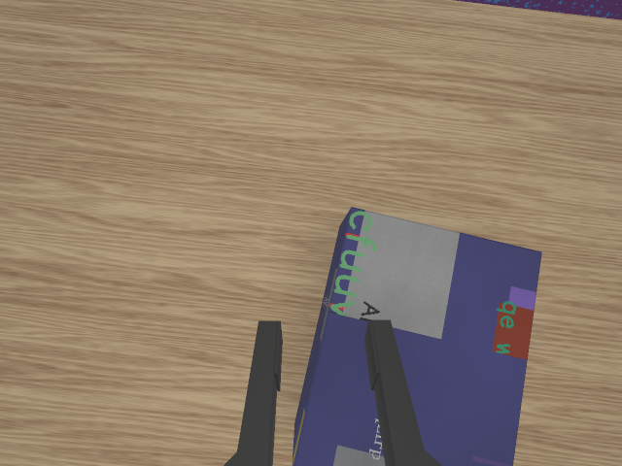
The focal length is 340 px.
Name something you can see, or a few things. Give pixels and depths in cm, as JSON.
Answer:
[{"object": "box", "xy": [440, 338], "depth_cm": 14.9}]

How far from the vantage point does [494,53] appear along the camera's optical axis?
0.755ft

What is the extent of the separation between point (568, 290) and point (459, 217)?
0.257 feet

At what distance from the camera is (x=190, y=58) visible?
0.738 ft

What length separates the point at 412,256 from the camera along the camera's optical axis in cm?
15.4

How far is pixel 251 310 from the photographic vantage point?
0.663ft

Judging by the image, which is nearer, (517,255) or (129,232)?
(517,255)

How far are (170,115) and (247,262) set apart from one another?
108 millimetres

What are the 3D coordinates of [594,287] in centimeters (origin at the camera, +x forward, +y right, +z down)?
(20.8, 17.3, 3.4)

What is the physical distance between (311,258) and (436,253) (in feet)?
0.26

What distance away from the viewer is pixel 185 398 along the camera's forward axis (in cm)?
19.4

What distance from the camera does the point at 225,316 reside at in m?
0.20

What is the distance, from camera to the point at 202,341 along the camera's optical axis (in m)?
0.20

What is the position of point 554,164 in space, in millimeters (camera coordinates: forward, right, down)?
(219, 157, -44)

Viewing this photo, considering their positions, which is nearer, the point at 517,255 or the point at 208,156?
the point at 517,255

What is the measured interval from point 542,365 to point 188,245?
22.3 centimetres

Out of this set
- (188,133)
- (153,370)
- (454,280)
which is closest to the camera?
(454,280)

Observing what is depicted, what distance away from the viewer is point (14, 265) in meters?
0.20
